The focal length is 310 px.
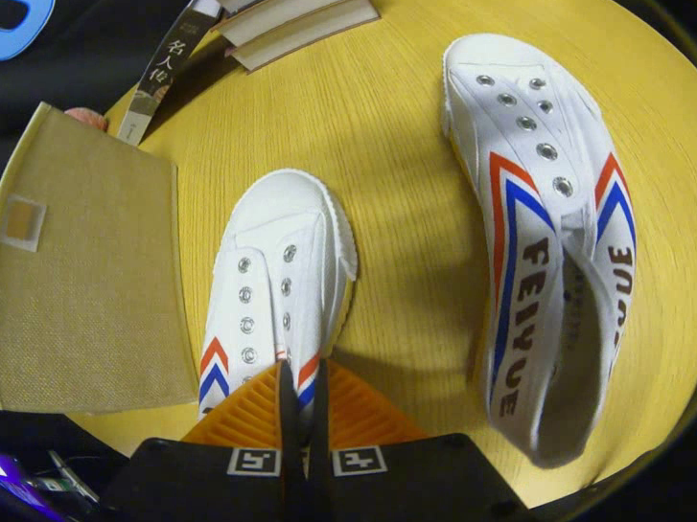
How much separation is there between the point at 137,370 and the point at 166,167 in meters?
0.234

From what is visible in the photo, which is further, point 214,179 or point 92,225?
point 214,179

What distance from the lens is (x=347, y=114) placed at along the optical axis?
218 mm

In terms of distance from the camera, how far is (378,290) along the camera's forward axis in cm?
18.3

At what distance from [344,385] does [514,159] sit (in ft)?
0.415

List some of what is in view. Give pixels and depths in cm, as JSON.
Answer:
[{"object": "yellow wooden tabletop", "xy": [395, 134], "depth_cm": 19.9}]

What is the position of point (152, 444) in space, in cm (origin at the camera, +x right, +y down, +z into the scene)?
(-5.1, 6.1, 6.0)

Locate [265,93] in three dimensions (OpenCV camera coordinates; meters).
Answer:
(-0.079, -0.192, 0.264)

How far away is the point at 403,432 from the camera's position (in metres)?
0.087

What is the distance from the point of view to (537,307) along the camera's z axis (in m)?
0.097

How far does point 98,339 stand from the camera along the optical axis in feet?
0.487

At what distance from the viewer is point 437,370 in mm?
160

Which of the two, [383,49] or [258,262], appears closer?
[258,262]

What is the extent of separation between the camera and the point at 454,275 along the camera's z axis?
0.549 ft

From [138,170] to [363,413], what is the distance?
0.943ft

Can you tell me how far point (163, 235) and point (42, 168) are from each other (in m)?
0.132

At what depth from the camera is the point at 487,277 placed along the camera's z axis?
6.28 inches

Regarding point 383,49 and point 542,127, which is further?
point 383,49
